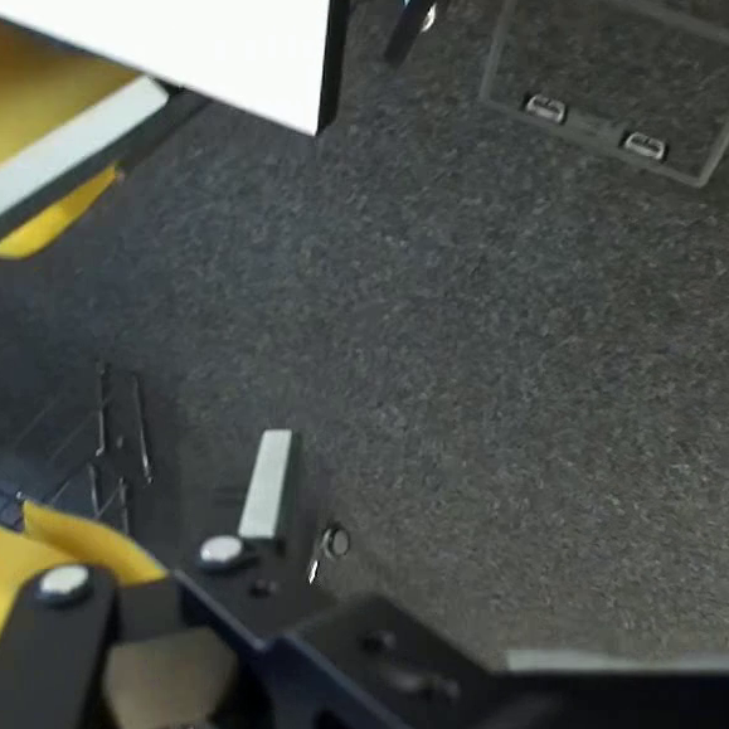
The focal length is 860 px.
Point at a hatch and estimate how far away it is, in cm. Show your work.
Pixel: (625, 74)
Edges: (596, 148), (649, 0)
Span in pixels = √((649 - 596)² + (148 - 0)²) = 157 px
True span ≈ 20.8 cm
Depth = focal length × true span / span in pixels = 860 × 20.8 / 157 = 113.9 cm
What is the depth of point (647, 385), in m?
1.464
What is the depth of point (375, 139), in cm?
139.9
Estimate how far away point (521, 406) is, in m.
1.623
